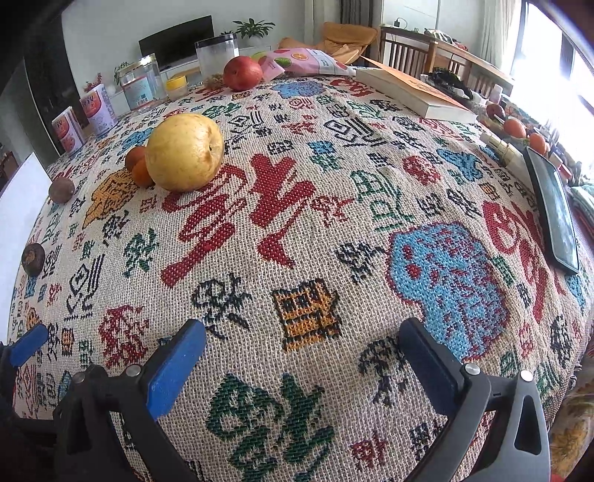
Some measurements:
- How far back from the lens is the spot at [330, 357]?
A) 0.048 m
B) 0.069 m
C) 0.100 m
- C
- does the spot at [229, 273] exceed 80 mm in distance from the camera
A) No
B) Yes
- B
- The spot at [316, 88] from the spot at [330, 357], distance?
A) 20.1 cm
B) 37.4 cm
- B
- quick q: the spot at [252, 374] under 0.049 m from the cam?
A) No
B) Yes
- A
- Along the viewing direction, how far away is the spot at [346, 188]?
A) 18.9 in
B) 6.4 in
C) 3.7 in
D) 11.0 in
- B
